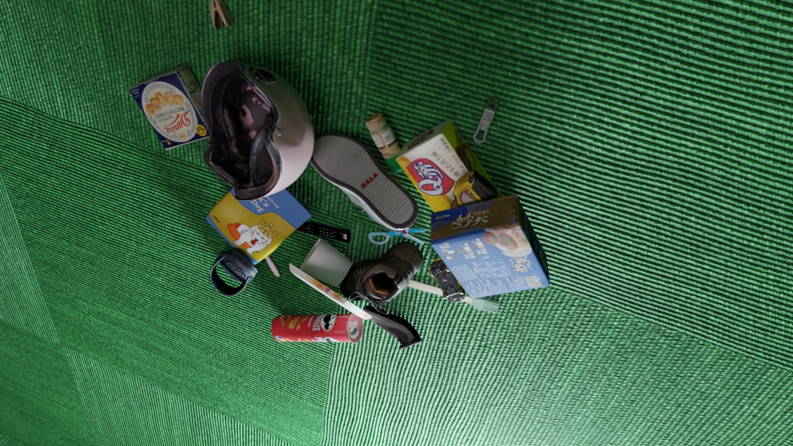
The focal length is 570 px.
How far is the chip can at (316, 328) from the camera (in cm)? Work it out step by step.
Edge pixels: (271, 327), (363, 328)
Real size across the line of sight ≈ 22.8 cm
Apparent size = √((363 − 271)² + (328 − 327)²) = 92 px
Depth = focal length × real size / apparent size = 570 × 22.8 / 92 = 141.3 cm
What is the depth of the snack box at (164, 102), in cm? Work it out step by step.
Edge pixels: (158, 75), (187, 143)
Real size across the line of sight ≈ 15.3 cm
Apparent size = √((187 − 158)² + (143 − 75)²) = 74 px
Depth = focal length × real size / apparent size = 570 × 15.3 / 74 = 117.9 cm
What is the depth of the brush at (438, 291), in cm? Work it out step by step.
Edge pixels: (407, 285), (498, 308)
Real size across the line of sight ≈ 20.4 cm
Apparent size = √((498 − 407)² + (308 − 285)²) = 94 px
Depth = focal length × real size / apparent size = 570 × 20.4 / 94 = 123.7 cm
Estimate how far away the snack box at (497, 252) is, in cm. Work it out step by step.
Edge pixels: (438, 256), (536, 236)
Real size across the line of sight ≈ 17.7 cm
Apparent size = √((536 − 438)² + (256 − 236)²) = 100 px
Depth = focal length × real size / apparent size = 570 × 17.7 / 100 = 100.9 cm
